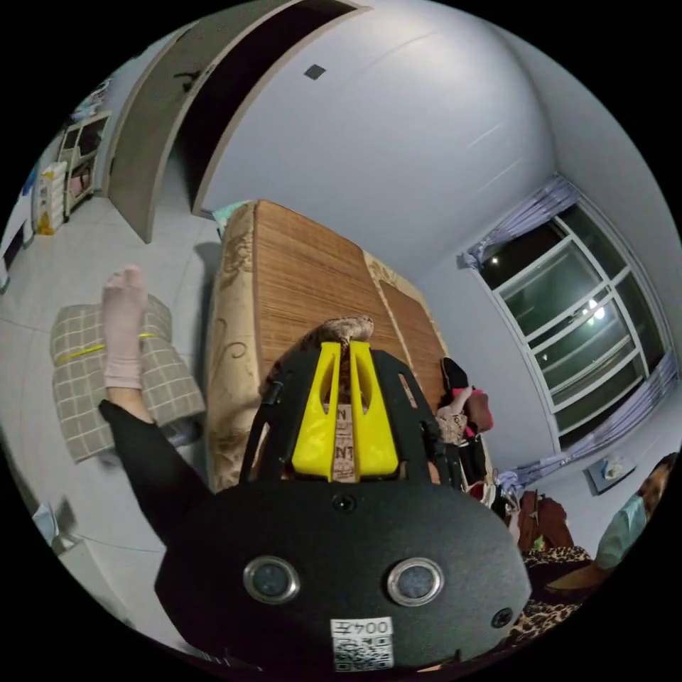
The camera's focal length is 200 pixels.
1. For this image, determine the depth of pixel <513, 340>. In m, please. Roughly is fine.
I'd say 2.01 metres.
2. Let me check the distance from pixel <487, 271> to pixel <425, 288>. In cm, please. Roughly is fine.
Roughly 99 centimetres in a straight line.
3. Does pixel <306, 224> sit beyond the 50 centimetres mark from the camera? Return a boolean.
True
